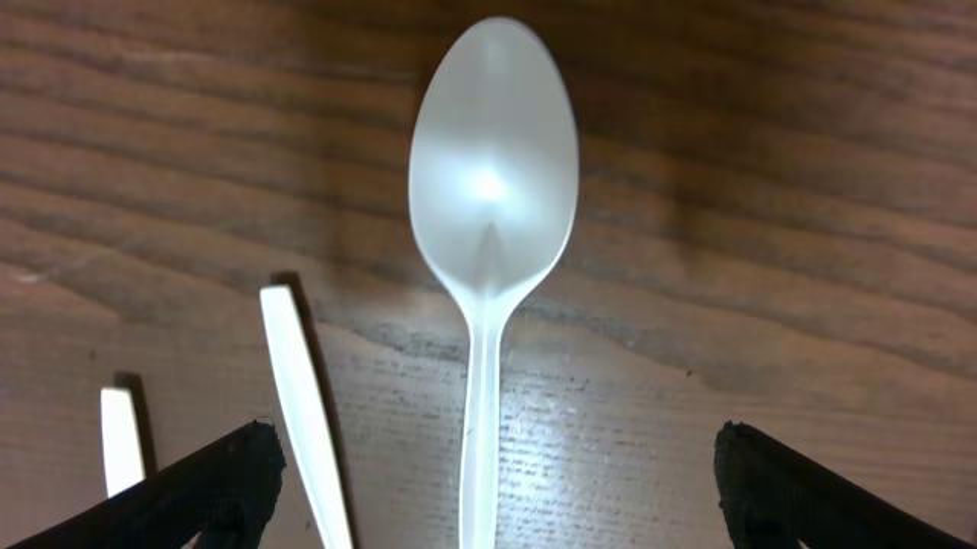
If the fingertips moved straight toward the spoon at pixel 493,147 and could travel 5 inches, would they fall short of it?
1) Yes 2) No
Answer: 2
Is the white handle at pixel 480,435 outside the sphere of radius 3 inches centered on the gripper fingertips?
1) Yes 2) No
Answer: 2
